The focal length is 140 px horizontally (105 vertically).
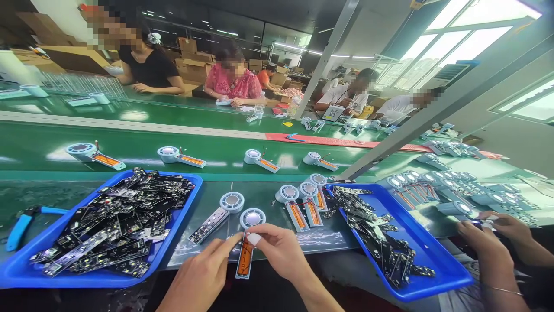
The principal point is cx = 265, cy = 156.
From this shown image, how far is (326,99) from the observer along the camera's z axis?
1.454 m

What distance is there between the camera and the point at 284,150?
1183 millimetres

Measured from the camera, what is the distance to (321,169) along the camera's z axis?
64.3 cm

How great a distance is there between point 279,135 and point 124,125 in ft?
2.105

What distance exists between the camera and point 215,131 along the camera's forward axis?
0.649m

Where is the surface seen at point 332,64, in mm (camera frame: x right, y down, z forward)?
(2130, -3850, 4302)

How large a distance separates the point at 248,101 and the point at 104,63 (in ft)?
5.113

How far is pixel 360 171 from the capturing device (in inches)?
19.25

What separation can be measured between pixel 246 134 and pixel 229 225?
55.2cm

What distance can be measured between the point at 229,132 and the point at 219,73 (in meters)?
0.682

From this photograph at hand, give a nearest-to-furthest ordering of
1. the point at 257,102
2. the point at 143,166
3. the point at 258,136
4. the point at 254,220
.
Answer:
the point at 254,220
the point at 143,166
the point at 258,136
the point at 257,102

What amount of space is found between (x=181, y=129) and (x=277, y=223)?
601 millimetres

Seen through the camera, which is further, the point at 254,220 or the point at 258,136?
the point at 258,136

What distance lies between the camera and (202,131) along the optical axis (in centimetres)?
61.3

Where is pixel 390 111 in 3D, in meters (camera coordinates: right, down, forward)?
(1.262, -0.599, 1.370)

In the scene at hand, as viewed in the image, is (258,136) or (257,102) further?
(257,102)

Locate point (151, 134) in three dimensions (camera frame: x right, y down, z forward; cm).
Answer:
(-41.3, -10.8, 49.4)

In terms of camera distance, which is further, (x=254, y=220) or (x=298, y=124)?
(x=298, y=124)

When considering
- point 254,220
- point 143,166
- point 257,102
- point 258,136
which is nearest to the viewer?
point 254,220

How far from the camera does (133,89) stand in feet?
3.096

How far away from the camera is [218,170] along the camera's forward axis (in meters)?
0.500

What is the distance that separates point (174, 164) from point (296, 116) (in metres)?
0.886

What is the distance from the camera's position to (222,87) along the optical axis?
1.036 meters
